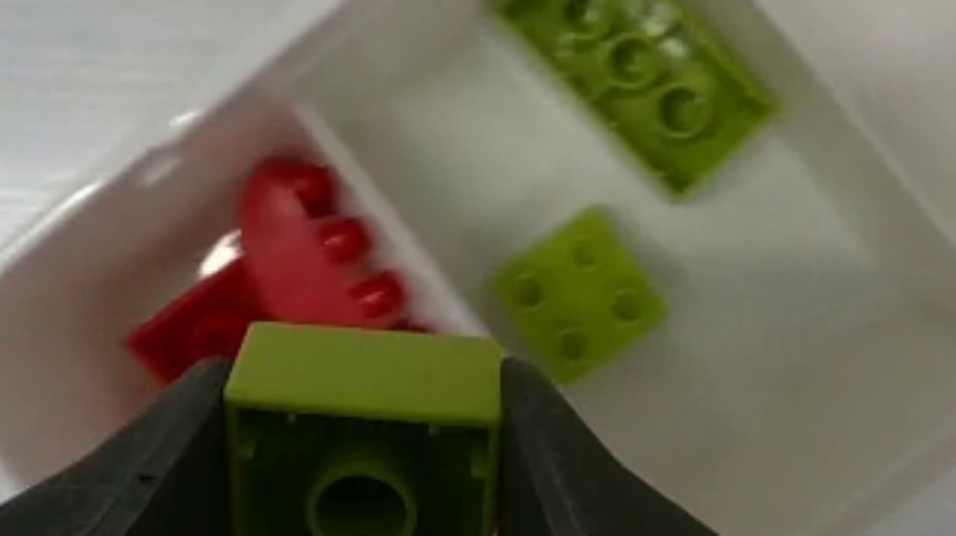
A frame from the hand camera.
The square lime brick at x=579, y=299 is approximately 3.2 cm in width.
The straight-line distance between the square lime brick at x=579, y=299 and the green brick at x=361, y=433 is 15.1 cm.
